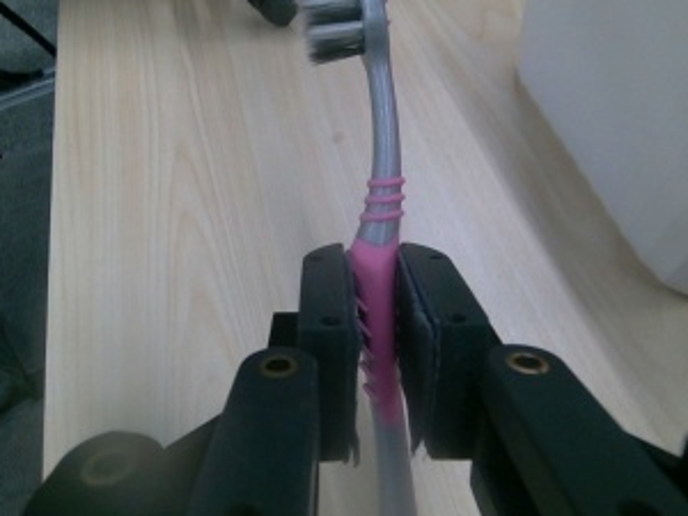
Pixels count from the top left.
Q1. Distance of the white rectangular holder near (x=679, y=129) from the lens? Give it in inches.
A1. 5.8

Q2. Could you estimate how far point (x=67, y=244) is from the camera? Give it in inches.
A2. 9.3

Q3. I want the one farther from the camera, point (x=397, y=81) or point (x=99, y=482).
A3. point (x=397, y=81)

Q4. Camera distance of point (x=333, y=505)? Give it in inches.
A4. 6.8

